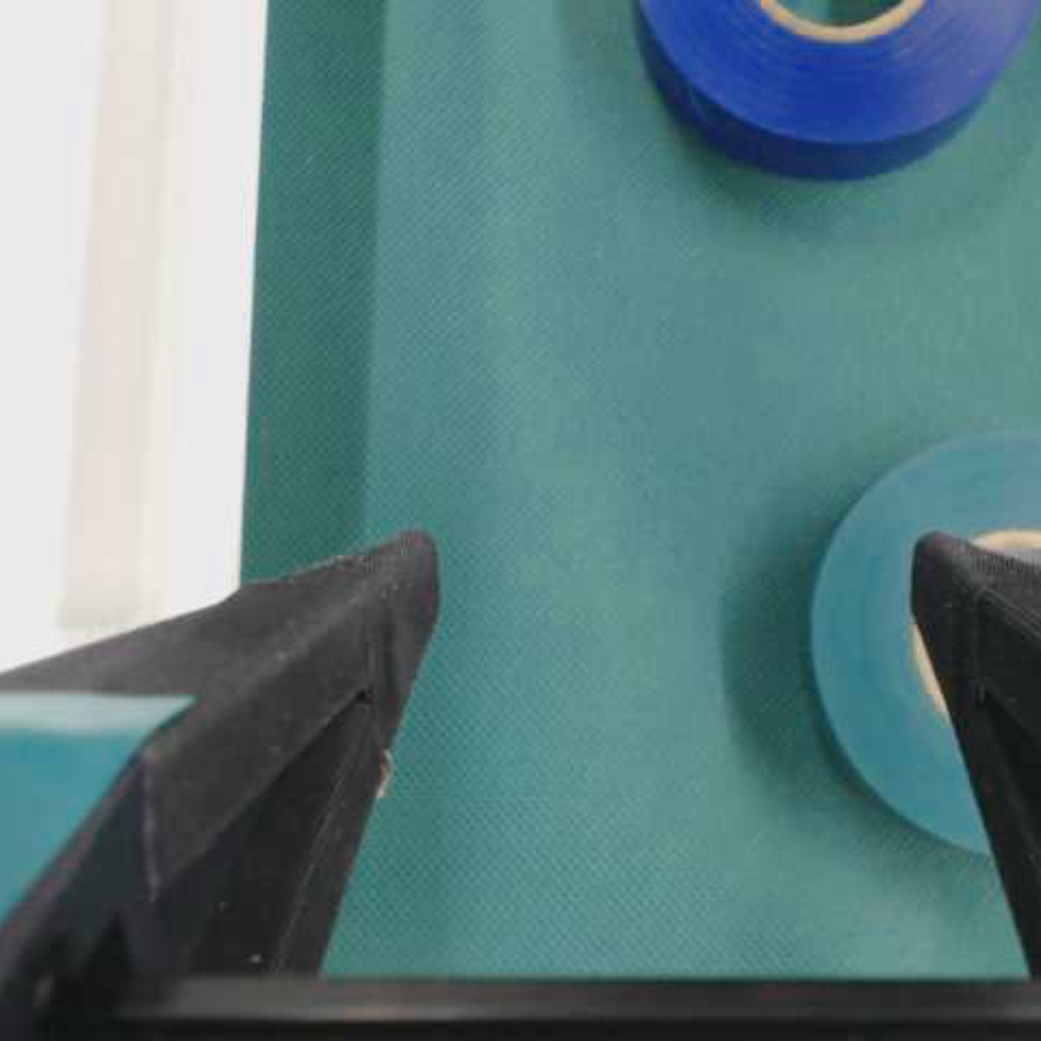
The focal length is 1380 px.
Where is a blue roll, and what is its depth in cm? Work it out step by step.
Position in the image: (794, 96)
Opposite edges: (660, 90), (987, 90)
Size in the image = 987 - 660 = 327 px
Real size ≈ 5.9 cm
Depth = focal length · real size / size in the image = 1380 · 5.9 / 327 = 24.9 cm
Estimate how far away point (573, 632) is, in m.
0.243
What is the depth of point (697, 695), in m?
0.242
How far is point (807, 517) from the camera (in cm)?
24.8
